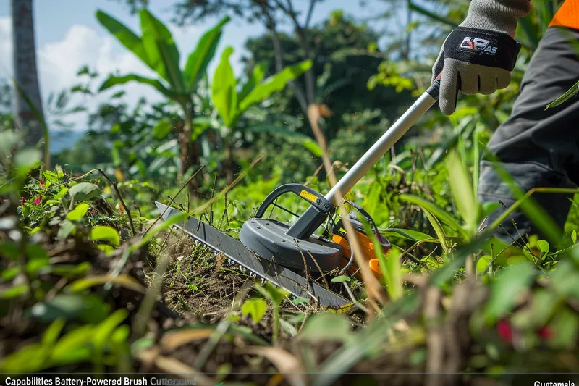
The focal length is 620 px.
What is the true 3D distance from the serrated blade edge at column 255, row 261 to the gray motor housing at column 289, row 246? -> About 0.08 meters.
Determine whether point column 577, row 150 is positioned farther from the camera than the metal shaft of brush cutter at column 365, row 162. (yes/no) -> Yes.
Tell me the depth offset from the gray motor housing at column 289, row 246 to point column 539, row 121. -> About 0.47 meters.
Is the separation between point column 492, row 66 and the camera under 3 meters? (yes/no) -> Yes.
Depth estimate for the serrated blade edge, please. -> About 1.33 meters.
